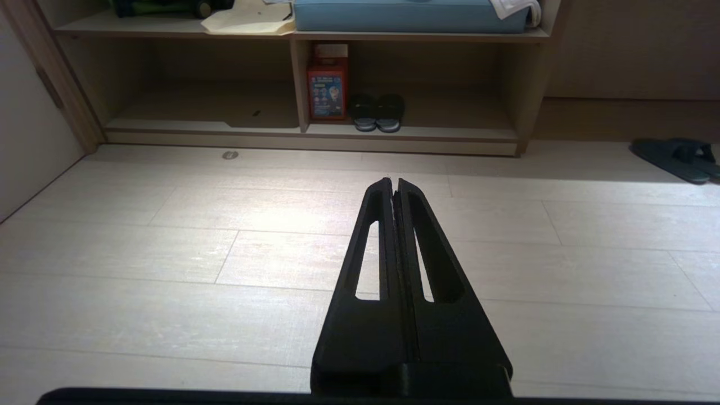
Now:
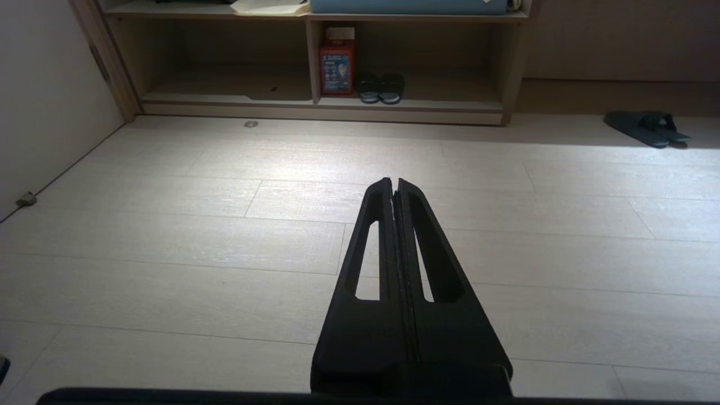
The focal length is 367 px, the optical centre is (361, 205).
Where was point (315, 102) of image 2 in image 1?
[303, 130]
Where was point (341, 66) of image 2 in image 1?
[332, 89]
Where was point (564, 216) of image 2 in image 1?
[598, 278]
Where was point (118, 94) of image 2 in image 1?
[75, 123]
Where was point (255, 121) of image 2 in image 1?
[235, 152]
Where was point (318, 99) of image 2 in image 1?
[306, 126]
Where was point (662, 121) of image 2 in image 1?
[699, 152]
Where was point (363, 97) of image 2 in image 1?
[358, 124]
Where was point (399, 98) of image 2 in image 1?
[399, 125]
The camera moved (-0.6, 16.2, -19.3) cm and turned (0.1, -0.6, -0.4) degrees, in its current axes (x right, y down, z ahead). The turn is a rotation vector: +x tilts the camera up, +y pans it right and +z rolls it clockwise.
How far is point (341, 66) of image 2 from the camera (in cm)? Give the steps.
Same point in image 1: (332, 89)
Lens distortion: small
With the camera's turn undone = (332, 89) rotated by (-0.1, 0.6, 0.4) degrees = (337, 90)
Shift in y = 90 - 66 = 24 px
Pixels from centre = 90 - 205 = -115 px
Depth = (focal length * move down - pixels from centre * move ahead) / shift = (367 * 16.2 - (-115) * (-19.3)) / 24 = (5945.4 - 2219.5) / 24 = 3725.9 / 24 = 155.2 cm
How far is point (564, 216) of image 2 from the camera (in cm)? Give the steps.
Same point in image 1: (598, 278)
Lens distortion: small
With the camera's turn undone = (598, 278) rotated by (-0.1, 0.6, 0.4) degrees = (603, 281)
Shift in y = 281 - 216 = 65 px
Pixels from centre = 281 - 205 = 76 px
Depth = (focal length * move down - pixels from centre * move ahead) / shift = (367 * 16.2 - 76 * (-19.3)) / 65 = (5945.4 - (-1466.8)) / 65 = 7412.2 / 65 = 114.0 cm
